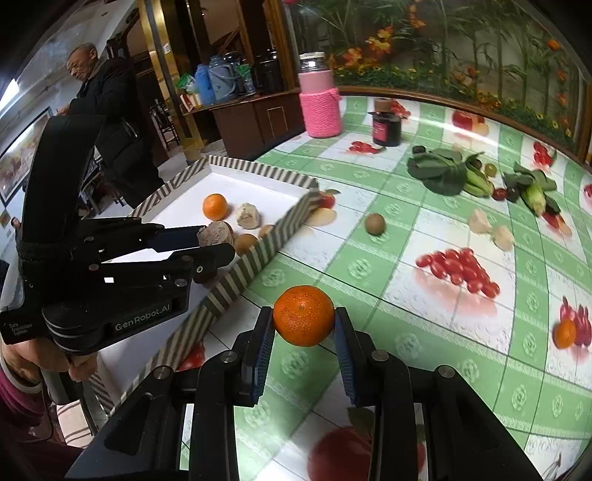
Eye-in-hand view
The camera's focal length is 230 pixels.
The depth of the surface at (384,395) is 55mm.
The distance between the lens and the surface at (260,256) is 210mm.
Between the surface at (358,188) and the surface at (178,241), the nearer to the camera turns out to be the surface at (178,241).
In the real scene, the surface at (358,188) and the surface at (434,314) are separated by 191mm, point to point.
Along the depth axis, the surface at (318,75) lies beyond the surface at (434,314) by 163mm.
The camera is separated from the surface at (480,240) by 201mm.
